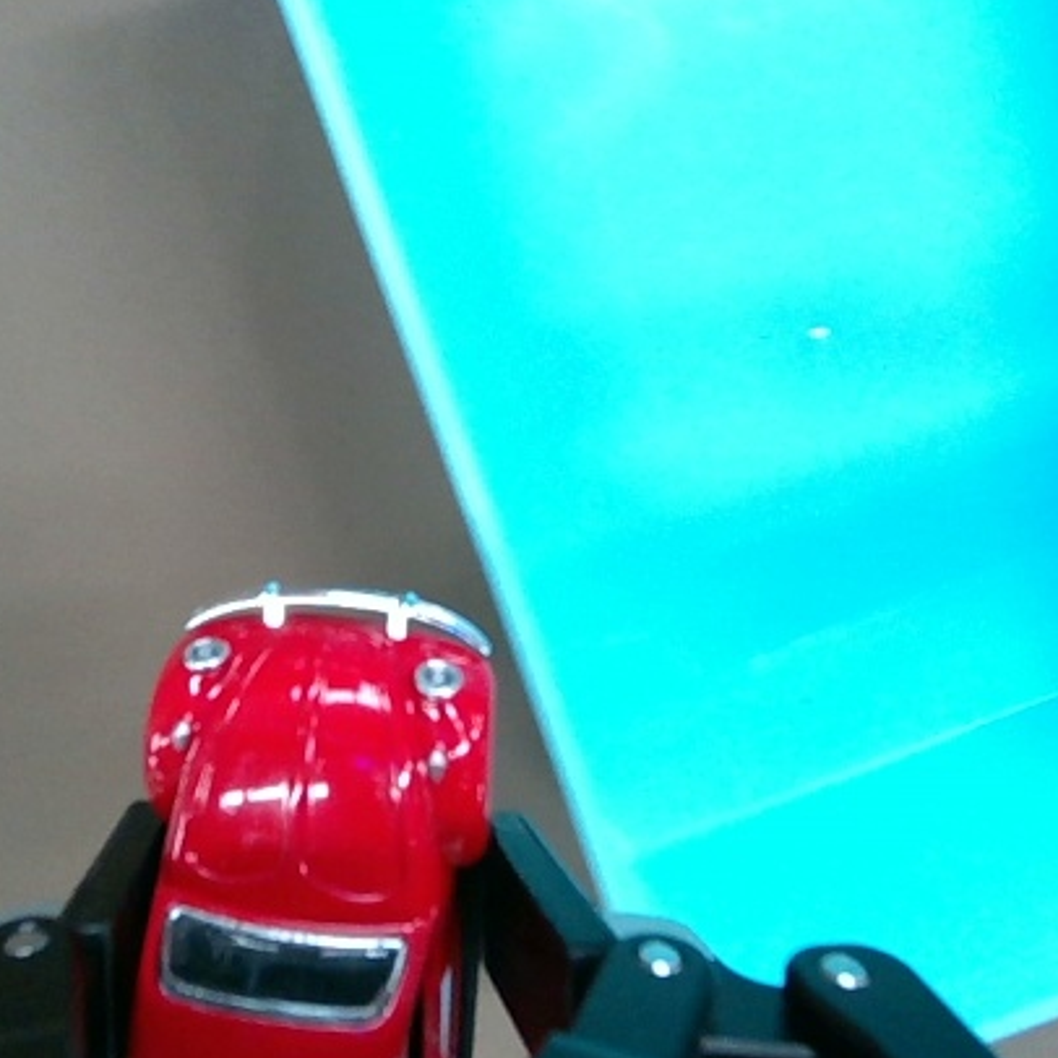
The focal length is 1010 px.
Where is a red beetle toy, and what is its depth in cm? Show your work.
Pixel: (321, 720)
Edges: (164, 845), (471, 861)
Apparent size = √((471 − 164)² + (861 − 845)²) = 307 px
Actual size ≈ 3.8 cm
Distance from the camera = focal length × actual size / apparent size = 1010 × 3.8 / 307 = 12.5 cm
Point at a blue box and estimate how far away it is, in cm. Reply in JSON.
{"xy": [790, 186], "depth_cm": 28.9}
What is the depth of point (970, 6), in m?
0.28
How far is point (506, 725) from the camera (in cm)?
32.9
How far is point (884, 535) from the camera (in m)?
0.32
